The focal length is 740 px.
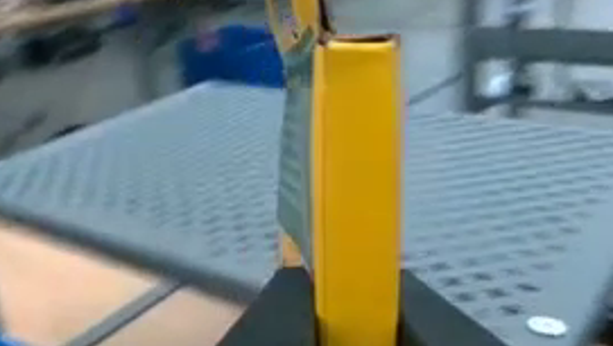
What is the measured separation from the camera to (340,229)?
0.083 m

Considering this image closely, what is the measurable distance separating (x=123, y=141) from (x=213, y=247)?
0.515 feet

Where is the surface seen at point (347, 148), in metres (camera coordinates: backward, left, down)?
(-0.083, -0.004, -0.003)

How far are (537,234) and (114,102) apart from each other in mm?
3770

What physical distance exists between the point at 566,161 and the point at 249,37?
326.7 cm

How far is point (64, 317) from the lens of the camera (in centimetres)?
50.9

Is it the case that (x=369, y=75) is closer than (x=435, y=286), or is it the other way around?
(x=369, y=75)

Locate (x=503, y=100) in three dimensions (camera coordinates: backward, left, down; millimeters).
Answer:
(-3140, -828, -307)

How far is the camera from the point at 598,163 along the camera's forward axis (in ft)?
1.163

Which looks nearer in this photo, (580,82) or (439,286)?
(439,286)

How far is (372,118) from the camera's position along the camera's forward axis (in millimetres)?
83

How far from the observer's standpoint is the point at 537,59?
290.8 centimetres

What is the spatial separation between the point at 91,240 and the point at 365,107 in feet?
0.856

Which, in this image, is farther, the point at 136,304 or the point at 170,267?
the point at 136,304

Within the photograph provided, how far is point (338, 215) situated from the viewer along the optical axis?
83 millimetres

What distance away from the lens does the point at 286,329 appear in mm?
82

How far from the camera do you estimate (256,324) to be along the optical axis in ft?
0.275

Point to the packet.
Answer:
[356,283]
